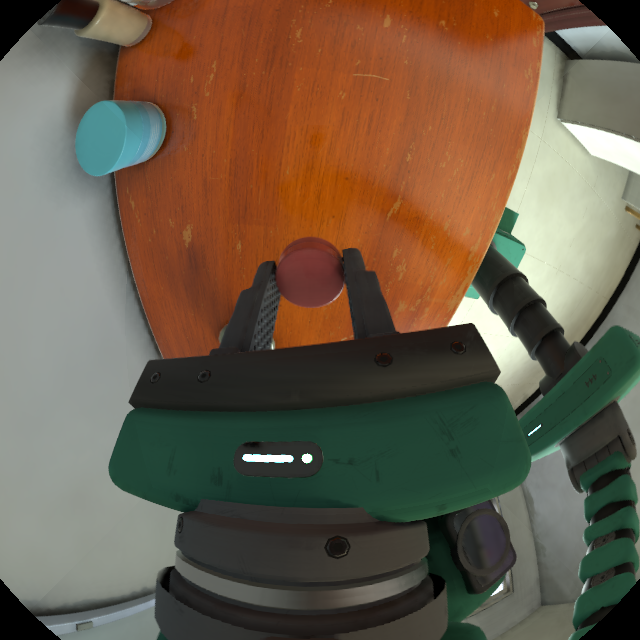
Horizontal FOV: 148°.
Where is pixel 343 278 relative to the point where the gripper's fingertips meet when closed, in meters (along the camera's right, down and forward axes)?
(0.019, 0.008, -0.012)

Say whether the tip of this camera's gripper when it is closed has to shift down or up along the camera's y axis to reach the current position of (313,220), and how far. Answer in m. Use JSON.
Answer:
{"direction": "up", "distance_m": 0.055}

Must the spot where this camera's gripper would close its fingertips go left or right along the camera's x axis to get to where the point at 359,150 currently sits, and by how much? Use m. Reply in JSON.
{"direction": "right", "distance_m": 0.037}

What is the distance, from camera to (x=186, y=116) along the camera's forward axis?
0.439ft

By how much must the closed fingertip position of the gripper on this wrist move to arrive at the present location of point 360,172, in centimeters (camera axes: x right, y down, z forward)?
(3.9, -8.9, 2.7)

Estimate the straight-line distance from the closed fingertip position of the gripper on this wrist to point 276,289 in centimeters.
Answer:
2.5

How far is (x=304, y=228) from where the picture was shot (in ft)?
0.687

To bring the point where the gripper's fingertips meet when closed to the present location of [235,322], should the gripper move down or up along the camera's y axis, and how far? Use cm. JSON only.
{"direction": "down", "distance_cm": 3.3}

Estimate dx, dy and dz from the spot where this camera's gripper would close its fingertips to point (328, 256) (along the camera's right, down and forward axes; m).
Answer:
(0.010, -0.002, -0.021)

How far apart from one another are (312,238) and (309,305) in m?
0.040

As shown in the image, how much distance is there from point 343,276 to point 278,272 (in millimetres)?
36

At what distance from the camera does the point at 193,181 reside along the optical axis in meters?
0.174

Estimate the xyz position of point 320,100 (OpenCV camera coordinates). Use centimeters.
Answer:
(0.0, -16.6, 13.6)

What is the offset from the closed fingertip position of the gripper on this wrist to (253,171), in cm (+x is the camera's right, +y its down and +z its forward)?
(-4.9, -9.0, 2.4)

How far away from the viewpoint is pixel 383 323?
0.288 ft

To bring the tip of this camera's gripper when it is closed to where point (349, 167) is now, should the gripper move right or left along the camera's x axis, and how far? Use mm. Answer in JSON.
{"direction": "right", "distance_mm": 29}

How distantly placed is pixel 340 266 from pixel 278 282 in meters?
0.036

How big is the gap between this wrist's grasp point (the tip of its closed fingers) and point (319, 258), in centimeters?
2.1

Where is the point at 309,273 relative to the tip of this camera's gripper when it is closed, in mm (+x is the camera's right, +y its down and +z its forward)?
(0, 6, -14)

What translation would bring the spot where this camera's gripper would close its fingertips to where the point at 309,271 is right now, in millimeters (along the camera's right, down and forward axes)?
(0, 5, -15)
